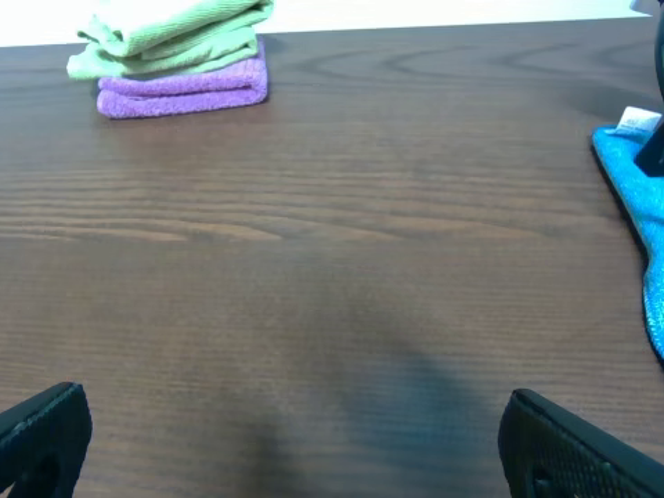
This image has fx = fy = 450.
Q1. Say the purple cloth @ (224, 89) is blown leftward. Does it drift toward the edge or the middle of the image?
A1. the edge

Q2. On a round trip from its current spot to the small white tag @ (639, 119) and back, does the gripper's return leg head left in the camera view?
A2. yes

